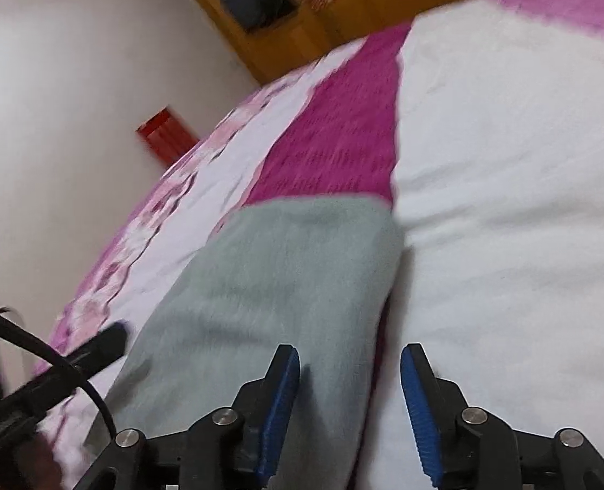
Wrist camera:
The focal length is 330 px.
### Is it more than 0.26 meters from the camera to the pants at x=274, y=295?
no

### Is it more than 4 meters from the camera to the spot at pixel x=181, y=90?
no

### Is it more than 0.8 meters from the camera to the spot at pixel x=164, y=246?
no

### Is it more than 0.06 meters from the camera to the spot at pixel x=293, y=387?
yes

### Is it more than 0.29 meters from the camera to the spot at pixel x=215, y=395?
no

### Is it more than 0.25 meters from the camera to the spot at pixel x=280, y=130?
yes

